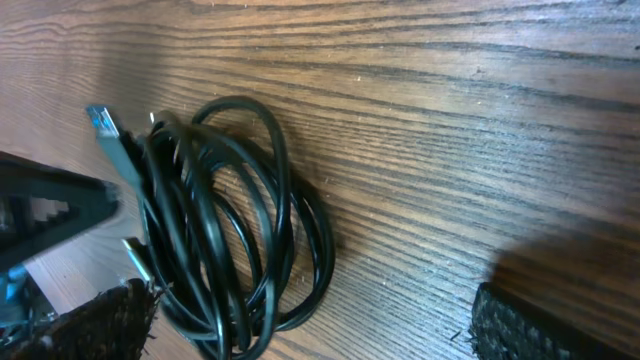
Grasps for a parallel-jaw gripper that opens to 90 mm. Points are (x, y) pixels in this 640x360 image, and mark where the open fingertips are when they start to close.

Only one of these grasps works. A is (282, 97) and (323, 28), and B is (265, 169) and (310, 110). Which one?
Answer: B

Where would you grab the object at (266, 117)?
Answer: [[265, 161], [303, 112]]

